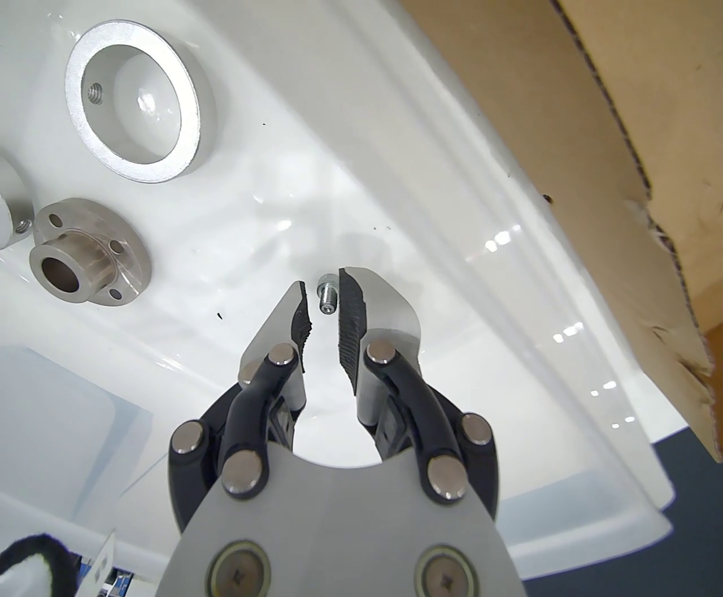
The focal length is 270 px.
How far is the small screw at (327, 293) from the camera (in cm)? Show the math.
True size ≈ 2.1 cm
Endpoints: (327, 273), (327, 314)
Size in the image = 314 − 273 = 41 px
Distance = focal length × true size ÷ size in the image = 270 × 2.1 ÷ 41 = 13.8 cm
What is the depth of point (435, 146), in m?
0.101
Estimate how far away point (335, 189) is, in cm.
11.3
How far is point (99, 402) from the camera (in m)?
0.231
